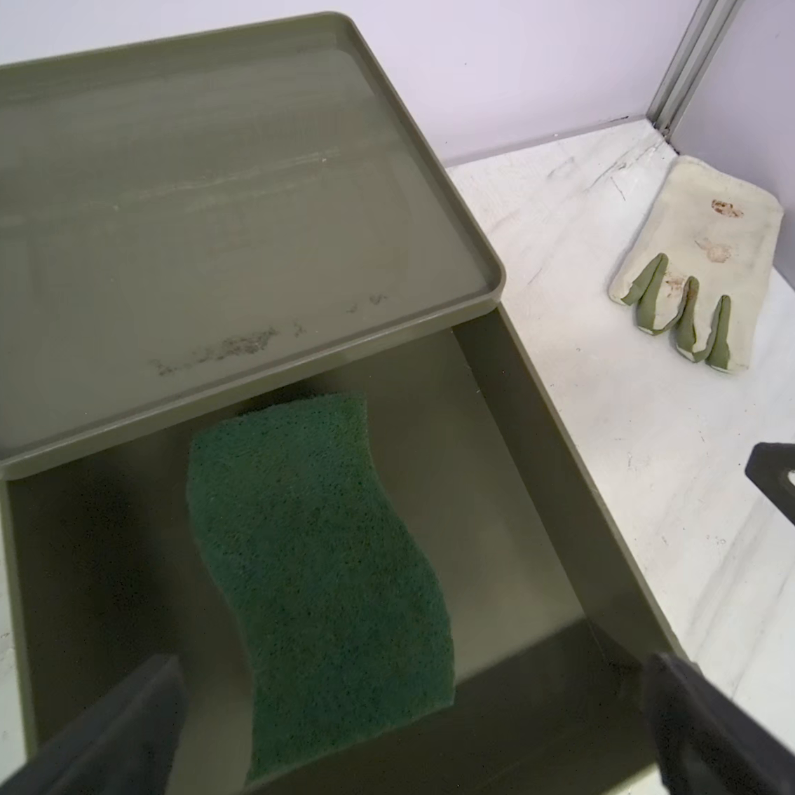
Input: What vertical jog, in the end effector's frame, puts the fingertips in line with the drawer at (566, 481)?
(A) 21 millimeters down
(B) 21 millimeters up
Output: (A) 21 millimeters down
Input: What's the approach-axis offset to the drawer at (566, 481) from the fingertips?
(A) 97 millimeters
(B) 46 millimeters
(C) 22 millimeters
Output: (A) 97 millimeters
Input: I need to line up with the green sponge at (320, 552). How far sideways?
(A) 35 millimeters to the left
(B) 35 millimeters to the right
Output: (A) 35 millimeters to the left
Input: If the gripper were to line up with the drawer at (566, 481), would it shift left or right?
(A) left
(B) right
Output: (B) right
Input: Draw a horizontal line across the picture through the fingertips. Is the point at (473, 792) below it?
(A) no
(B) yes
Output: (B) yes
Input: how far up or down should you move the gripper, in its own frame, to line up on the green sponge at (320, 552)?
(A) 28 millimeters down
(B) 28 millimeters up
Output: (A) 28 millimeters down
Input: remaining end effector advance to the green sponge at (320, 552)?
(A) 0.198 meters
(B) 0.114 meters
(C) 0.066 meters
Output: (C) 0.066 meters
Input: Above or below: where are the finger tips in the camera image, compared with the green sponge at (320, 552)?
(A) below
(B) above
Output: (A) below
